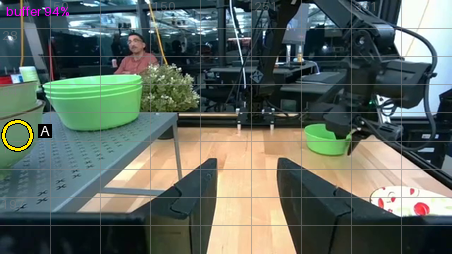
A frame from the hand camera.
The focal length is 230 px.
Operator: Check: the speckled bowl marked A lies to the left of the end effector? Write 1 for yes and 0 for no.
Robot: 1
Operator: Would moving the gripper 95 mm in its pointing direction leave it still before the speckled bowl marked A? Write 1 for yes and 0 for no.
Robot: 0
